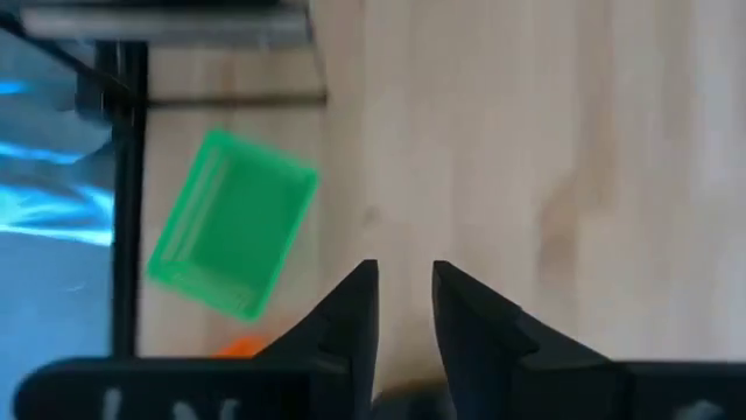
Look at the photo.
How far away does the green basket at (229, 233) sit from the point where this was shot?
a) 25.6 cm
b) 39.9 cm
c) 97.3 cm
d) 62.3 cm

b) 39.9 cm

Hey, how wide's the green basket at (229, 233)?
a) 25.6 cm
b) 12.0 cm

b) 12.0 cm

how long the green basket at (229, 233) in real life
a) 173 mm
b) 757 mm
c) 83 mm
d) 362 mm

a) 173 mm

